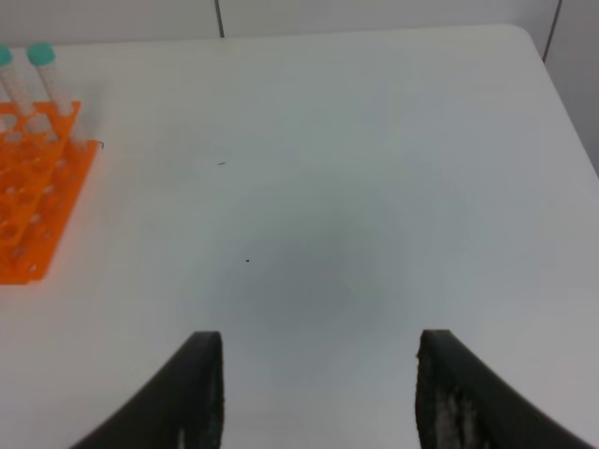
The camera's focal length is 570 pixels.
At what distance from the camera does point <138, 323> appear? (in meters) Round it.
~0.43 meters
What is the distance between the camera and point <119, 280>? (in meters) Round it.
~0.45 meters
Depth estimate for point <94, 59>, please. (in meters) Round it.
~0.67 meters
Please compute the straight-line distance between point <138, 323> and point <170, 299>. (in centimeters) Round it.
~3 centimeters
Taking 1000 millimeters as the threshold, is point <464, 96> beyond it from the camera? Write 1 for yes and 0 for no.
0
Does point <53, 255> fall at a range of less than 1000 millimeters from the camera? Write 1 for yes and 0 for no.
1
